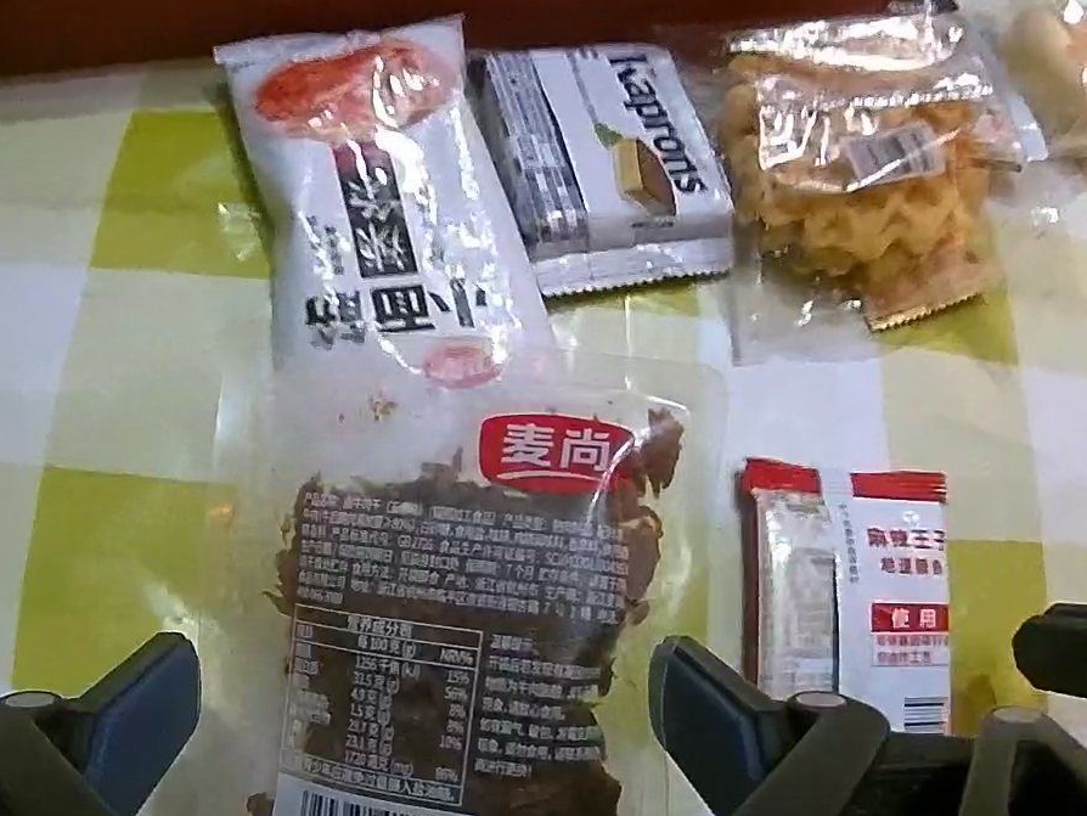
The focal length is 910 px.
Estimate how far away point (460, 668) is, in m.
0.151
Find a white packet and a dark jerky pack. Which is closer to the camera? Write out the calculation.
White packet: pixel (403, 258), depth ~ 22.2 cm
Dark jerky pack: pixel (469, 570), depth ~ 15.5 cm
Compare the depths: 15.5 < 22.2
Closer: dark jerky pack
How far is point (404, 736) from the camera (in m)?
0.150
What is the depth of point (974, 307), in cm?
24.9
